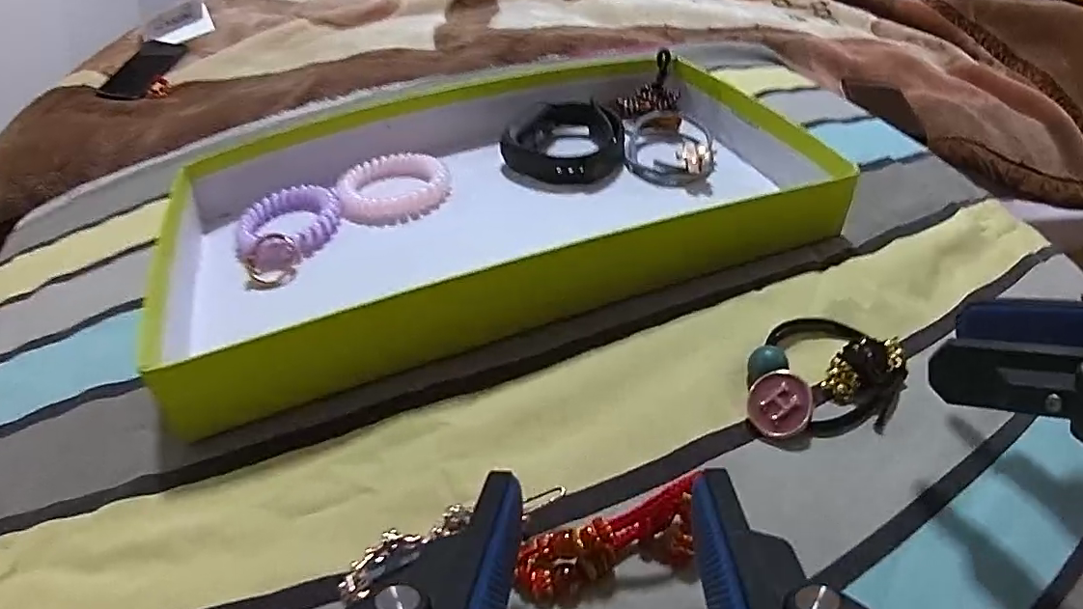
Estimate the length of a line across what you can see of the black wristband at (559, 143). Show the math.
Real size ≈ 5.7 cm
Endpoints: (499, 143), (623, 143)
Size in pixels = 623 - 499 = 124 px
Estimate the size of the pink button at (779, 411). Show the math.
Real size ≈ 2.1 cm
Endpoints: (779, 371), (779, 439)
Size in pixels = 439 - 371 = 68 px
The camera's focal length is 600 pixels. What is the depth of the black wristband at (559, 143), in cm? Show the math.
Distance = focal length · real size / size in pixels = 600 · 5.7 / 124 = 27.6 cm
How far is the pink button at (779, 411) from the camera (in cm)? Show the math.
Distance = focal length · real size / size in pixels = 600 · 2.1 / 68 = 18.5 cm
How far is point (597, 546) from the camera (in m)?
0.137
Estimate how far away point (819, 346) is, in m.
0.199
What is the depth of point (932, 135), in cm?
53.0
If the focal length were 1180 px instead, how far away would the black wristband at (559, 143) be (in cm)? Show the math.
Distance = focal length · real size / size in pixels = 1180 · 5.7 / 124 = 54.2 cm
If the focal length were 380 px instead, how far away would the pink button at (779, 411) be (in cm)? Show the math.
Distance = focal length · real size / size in pixels = 380 · 2.1 / 68 = 11.7 cm
